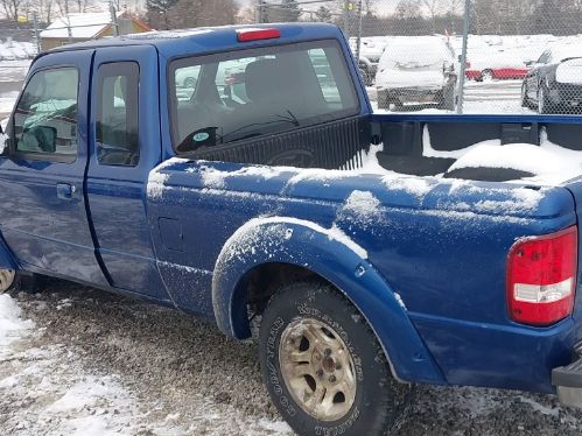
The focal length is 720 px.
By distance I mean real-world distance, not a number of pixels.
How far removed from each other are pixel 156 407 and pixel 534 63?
16597 mm

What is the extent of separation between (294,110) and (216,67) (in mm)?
569

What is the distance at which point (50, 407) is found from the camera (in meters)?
3.85

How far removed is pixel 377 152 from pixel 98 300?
7.75ft

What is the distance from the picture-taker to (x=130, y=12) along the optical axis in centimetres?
4175

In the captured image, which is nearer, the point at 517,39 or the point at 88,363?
the point at 88,363

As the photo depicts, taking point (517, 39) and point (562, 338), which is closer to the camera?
point (562, 338)

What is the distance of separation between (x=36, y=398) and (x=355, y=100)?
8.69 ft

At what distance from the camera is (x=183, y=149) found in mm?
3760

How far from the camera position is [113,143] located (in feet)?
12.9

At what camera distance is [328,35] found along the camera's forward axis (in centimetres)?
471

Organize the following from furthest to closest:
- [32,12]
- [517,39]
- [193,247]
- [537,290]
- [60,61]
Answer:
[32,12], [517,39], [60,61], [193,247], [537,290]

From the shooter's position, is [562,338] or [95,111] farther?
[95,111]

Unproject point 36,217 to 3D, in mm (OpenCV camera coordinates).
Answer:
(-1561, 2, 4546)

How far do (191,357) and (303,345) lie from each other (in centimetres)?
132

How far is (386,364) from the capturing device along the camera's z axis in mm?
2907

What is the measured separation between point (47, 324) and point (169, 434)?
6.20ft

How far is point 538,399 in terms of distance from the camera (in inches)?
141

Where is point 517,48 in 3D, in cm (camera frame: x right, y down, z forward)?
(470, -351, 1513)

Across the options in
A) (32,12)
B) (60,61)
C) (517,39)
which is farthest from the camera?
(32,12)

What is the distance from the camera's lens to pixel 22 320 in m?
5.12

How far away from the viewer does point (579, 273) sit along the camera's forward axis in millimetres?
2445

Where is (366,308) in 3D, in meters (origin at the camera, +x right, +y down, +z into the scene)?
(0.30, 0.35, 2.80)
